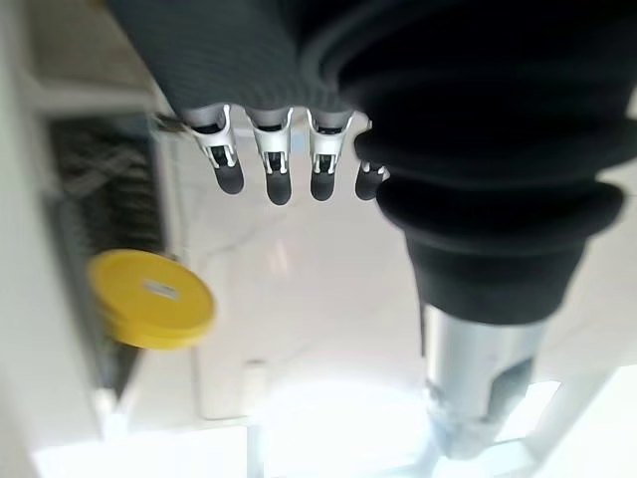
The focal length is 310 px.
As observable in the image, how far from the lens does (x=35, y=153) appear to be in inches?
7.62

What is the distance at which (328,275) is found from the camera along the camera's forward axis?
809 millimetres

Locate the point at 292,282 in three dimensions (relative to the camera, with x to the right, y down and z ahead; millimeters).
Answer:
(-84, 65, 798)

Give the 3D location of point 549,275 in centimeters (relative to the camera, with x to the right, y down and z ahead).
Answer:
(4.8, 0.4, 6.6)

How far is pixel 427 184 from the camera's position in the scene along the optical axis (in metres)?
0.06

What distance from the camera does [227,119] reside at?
0.367 ft

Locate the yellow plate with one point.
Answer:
(152, 300)

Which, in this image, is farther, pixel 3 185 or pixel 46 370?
pixel 46 370

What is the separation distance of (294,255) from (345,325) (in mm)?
284

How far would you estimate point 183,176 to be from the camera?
62.7 cm

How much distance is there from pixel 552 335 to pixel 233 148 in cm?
132.2

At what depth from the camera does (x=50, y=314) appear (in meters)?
0.22

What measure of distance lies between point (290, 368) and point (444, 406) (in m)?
0.90

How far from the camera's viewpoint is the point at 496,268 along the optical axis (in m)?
0.07

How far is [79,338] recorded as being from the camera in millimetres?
249

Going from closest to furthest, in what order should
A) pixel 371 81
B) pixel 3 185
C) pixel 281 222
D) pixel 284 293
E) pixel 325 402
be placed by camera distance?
1. pixel 371 81
2. pixel 3 185
3. pixel 281 222
4. pixel 284 293
5. pixel 325 402

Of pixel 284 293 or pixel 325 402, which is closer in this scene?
pixel 284 293

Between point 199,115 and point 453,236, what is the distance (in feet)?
0.27
